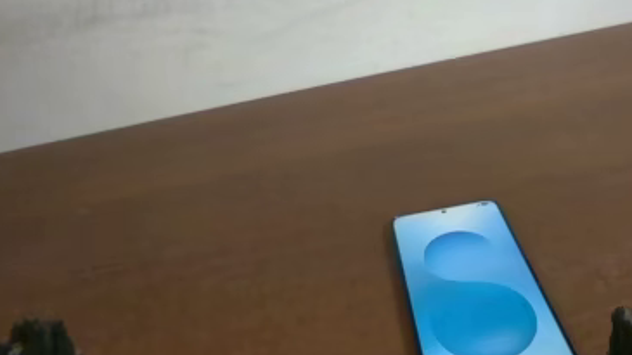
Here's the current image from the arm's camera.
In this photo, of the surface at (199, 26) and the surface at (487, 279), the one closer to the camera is the surface at (487, 279).
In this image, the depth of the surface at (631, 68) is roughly 534 mm.
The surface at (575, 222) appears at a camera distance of 364 mm.
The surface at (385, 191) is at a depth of 437 mm.
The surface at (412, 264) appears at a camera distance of 353 mm.
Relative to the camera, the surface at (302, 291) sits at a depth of 362 mm.
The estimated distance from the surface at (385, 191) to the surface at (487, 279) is 128 mm.
